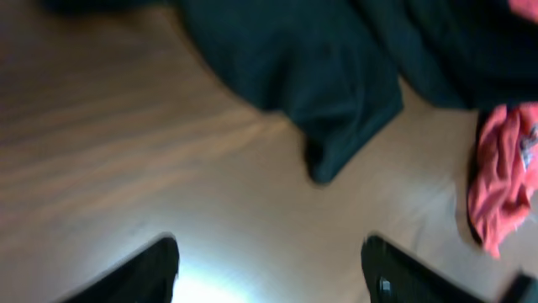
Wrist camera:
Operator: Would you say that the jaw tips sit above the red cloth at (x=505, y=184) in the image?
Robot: No.
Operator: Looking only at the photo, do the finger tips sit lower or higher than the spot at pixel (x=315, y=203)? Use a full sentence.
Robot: The finger tips are lower in the photo.
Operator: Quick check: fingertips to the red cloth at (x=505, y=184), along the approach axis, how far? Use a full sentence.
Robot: The approach-axis offset between the TCP and the red cloth at (x=505, y=184) is 228 mm.
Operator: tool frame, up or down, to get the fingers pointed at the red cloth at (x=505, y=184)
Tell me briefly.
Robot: The gripper should go down.
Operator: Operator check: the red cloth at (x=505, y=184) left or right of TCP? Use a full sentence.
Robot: In this image, the red cloth at (x=505, y=184) sits on the gripper's right.
